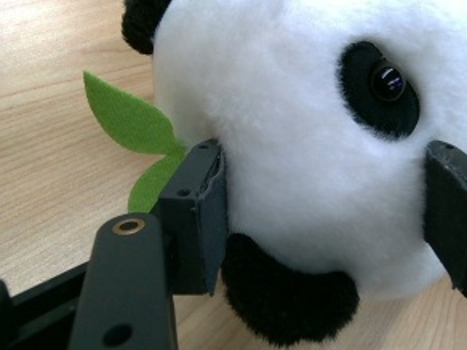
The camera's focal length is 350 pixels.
If the right half of the photo were blacked out, could you still see the panda plush @ (330,66)?
no

If tape were laid horizontally from the left edge of the picture, which would it reach using less tape, the green felt leaf @ (135,122) or the panda plush @ (330,66)?
the green felt leaf

With pixel columns counted from the left edge, is the green felt leaf @ (135,122)'s column minus the centre column positive or negative?
negative

